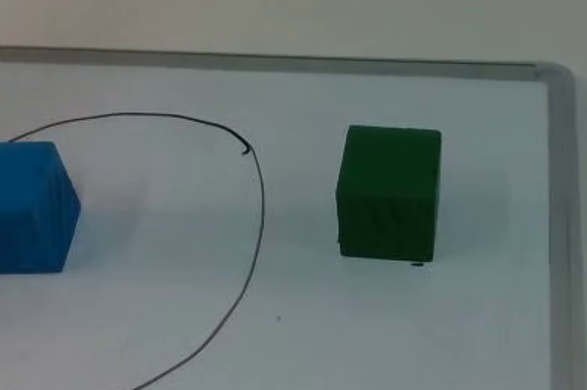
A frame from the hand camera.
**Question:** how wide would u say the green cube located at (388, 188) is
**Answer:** 49 millimeters

